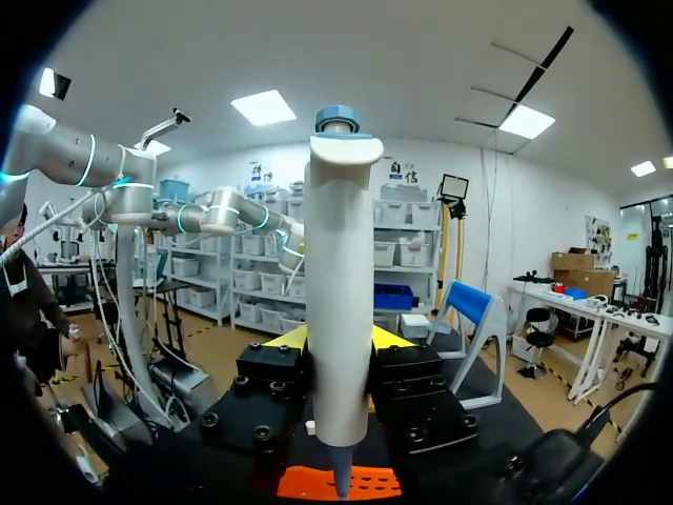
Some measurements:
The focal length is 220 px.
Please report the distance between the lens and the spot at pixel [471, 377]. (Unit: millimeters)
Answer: 472 mm
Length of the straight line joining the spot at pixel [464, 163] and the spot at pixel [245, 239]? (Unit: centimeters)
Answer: 300.3 cm
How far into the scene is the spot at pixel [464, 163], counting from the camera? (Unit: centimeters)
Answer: 253.3 cm
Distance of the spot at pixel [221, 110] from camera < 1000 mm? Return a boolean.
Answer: False
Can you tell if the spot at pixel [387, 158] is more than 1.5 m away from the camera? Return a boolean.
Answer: True
